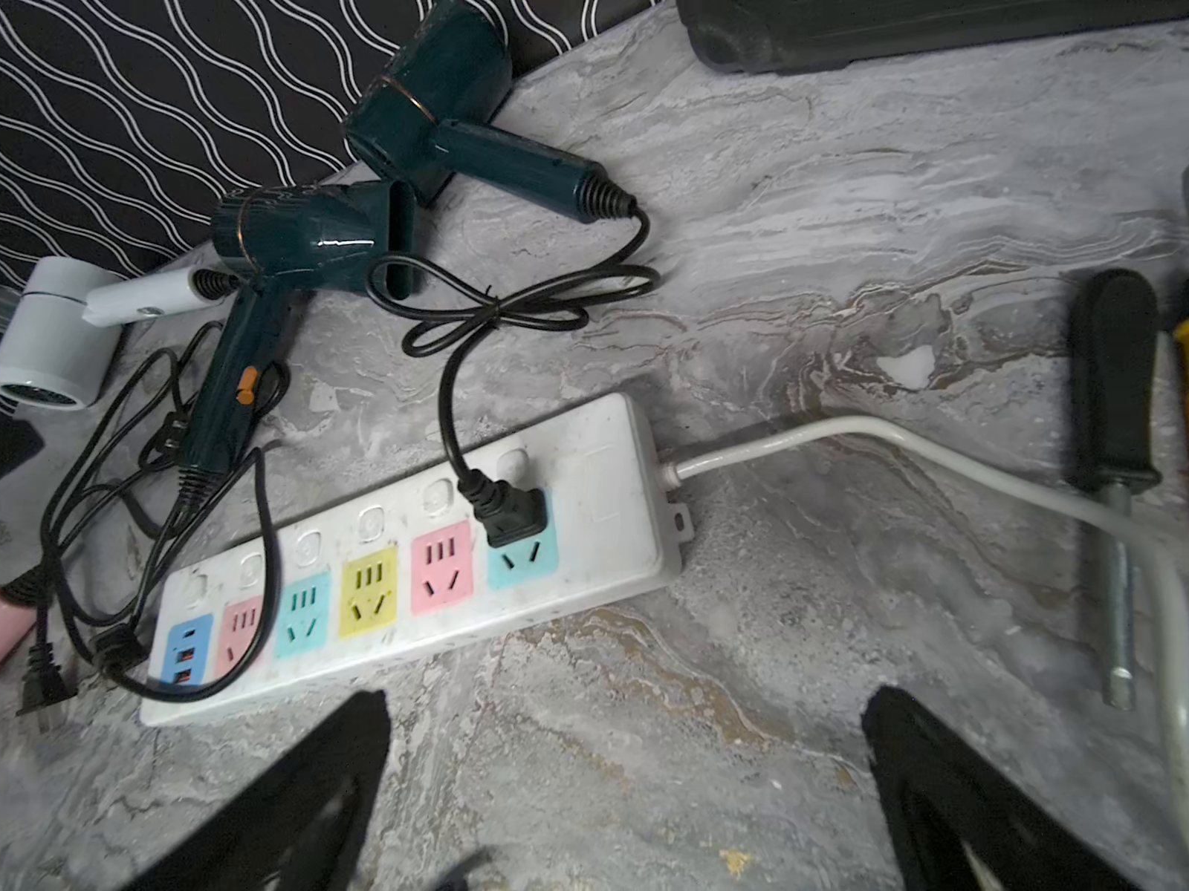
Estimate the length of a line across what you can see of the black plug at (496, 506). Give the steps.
Physical size ≈ 2.3 cm
Opposite edges: (476, 518), (527, 490)
Apparent size = √((527 − 476)² + (518 − 490)²) = 58 px
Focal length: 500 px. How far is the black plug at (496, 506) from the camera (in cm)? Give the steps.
Distance = focal length × physical size / apparent size = 500 × 2.3 / 58 = 19.8 cm
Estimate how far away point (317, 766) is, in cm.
7.2
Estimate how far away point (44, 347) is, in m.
0.435
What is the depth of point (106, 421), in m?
0.435
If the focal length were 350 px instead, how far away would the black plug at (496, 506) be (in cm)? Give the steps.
Distance = focal length × physical size / apparent size = 350 × 2.3 / 58 = 13.9 cm
